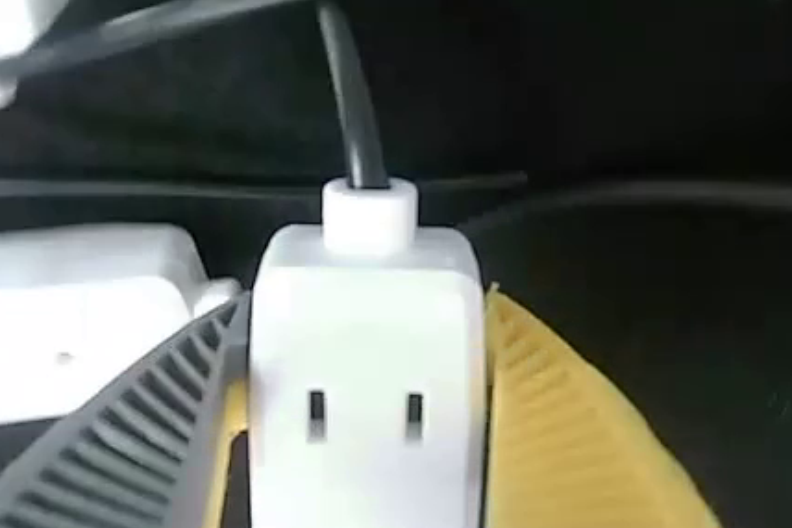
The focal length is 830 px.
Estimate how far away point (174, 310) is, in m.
0.147
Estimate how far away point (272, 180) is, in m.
0.152
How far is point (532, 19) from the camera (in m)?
0.134
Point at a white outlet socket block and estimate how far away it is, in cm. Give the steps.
Location: (369, 343)
Edge pixels: (250, 394), (483, 394)
Apparent size = 483 - 250 = 233 px
Physical size ≈ 3.2 cm
Depth = focal length × physical size / apparent size = 830 × 3.2 / 233 = 11.4 cm
